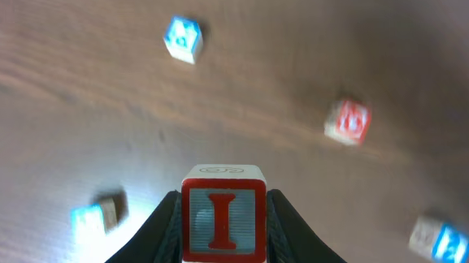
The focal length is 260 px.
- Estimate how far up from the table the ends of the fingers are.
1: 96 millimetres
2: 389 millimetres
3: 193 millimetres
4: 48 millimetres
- 3: 193 millimetres
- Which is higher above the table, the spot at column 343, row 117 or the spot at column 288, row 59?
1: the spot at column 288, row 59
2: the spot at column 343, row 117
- 2: the spot at column 343, row 117
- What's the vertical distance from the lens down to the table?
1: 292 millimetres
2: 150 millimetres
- 1: 292 millimetres
